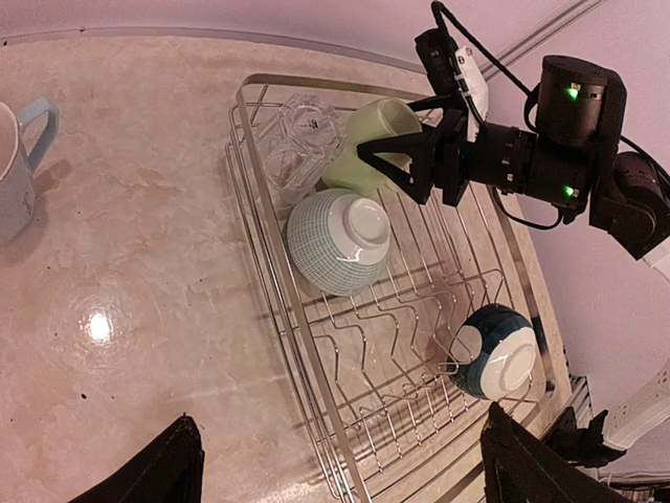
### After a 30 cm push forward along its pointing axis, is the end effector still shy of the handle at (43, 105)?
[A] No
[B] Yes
A

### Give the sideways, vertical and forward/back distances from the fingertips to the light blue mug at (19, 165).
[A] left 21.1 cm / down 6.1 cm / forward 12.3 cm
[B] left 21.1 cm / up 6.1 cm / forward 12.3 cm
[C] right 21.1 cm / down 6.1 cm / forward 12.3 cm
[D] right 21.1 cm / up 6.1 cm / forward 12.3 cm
B

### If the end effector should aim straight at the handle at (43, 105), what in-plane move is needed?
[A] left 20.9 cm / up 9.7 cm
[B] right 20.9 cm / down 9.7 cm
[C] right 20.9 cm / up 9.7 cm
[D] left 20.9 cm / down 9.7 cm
A

